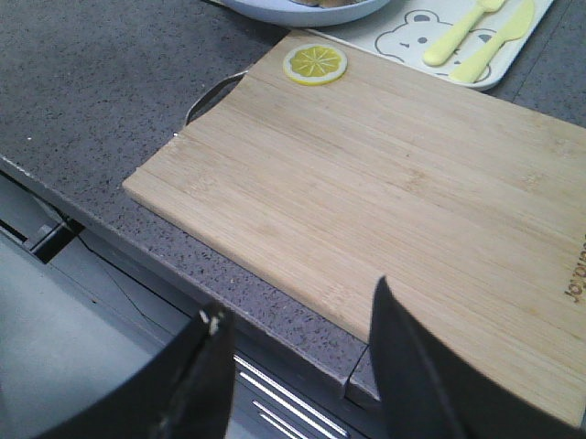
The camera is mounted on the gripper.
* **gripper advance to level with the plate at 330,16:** 36.9 centimetres.
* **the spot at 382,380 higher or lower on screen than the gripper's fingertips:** Lower.
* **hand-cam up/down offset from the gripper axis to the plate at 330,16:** Up 9.1 centimetres.
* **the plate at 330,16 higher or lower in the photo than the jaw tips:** Higher.
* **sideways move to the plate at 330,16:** Right 3.3 centimetres.
